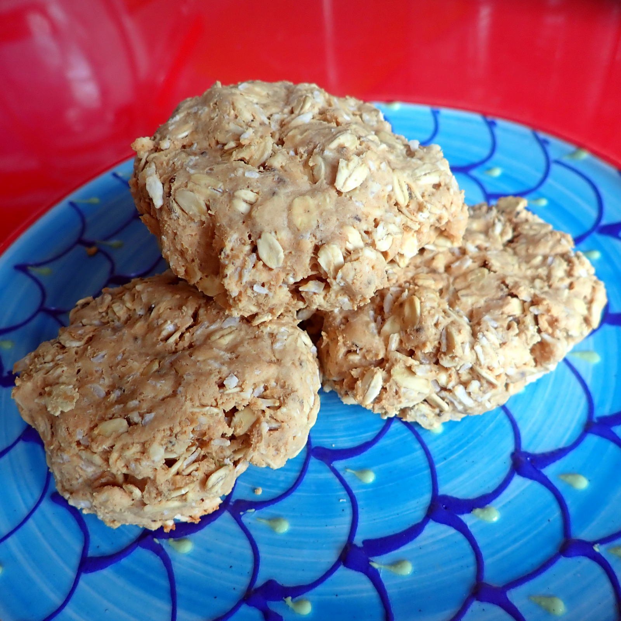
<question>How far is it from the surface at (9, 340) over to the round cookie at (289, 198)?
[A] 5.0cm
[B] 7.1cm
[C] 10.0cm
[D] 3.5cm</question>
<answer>[C] 10.0cm</answer>
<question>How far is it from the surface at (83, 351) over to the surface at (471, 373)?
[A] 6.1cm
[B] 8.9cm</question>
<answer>[B] 8.9cm</answer>
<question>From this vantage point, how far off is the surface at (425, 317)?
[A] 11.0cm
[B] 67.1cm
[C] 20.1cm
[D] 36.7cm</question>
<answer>[C] 20.1cm</answer>
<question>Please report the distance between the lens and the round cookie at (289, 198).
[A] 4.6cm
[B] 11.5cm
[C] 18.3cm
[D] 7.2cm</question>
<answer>[C] 18.3cm</answer>
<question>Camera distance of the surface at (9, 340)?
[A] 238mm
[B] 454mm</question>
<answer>[A] 238mm</answer>
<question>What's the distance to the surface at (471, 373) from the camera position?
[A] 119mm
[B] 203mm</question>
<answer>[B] 203mm</answer>
